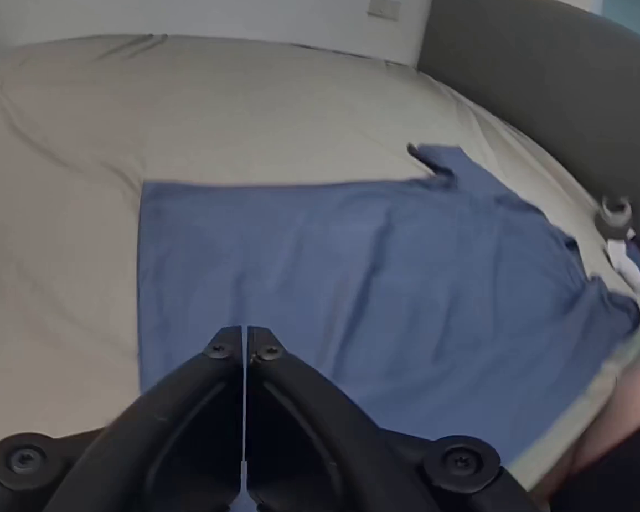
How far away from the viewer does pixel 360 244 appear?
1.205 ft

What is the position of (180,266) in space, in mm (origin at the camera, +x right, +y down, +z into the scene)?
(-131, 13, 280)

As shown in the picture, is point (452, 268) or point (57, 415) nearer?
point (57, 415)

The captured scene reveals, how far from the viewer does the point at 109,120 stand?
427 millimetres

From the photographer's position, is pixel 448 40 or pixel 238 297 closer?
pixel 238 297

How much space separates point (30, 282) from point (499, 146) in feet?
3.349

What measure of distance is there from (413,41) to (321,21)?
1.657ft

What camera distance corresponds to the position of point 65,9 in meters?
0.667

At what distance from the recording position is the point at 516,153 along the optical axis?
784 mm

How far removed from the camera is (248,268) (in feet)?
0.998

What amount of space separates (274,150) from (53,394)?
43.5 centimetres

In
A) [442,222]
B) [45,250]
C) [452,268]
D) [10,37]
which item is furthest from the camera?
[10,37]

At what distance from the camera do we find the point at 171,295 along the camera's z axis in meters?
0.258

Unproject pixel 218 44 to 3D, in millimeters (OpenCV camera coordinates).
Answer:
(-348, -786, 941)

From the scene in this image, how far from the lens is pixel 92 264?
25.2 centimetres

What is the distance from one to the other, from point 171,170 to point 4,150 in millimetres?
310

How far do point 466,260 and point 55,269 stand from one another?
0.474 meters

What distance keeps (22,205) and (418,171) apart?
611mm

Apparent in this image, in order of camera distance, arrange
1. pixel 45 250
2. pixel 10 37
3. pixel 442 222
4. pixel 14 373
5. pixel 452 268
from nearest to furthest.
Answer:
pixel 14 373, pixel 45 250, pixel 452 268, pixel 442 222, pixel 10 37

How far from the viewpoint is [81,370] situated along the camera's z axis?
0.191 m

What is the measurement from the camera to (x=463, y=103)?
1.043 metres

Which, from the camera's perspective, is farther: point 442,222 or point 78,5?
point 78,5

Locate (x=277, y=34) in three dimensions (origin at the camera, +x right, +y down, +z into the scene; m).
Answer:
(-0.141, -0.929, 1.099)
